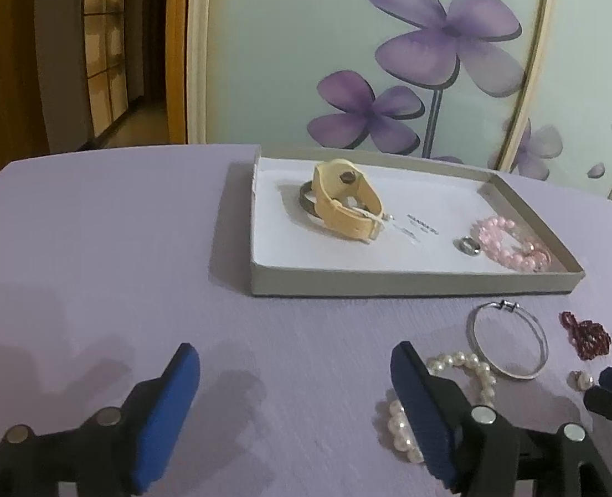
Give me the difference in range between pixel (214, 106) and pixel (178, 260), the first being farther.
44 cm.
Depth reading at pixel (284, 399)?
16 cm.
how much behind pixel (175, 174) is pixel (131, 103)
258 cm.
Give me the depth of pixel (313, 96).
69 cm.
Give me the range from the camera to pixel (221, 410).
15 cm.
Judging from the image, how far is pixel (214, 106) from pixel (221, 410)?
67 cm.
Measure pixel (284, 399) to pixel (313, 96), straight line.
67 cm.
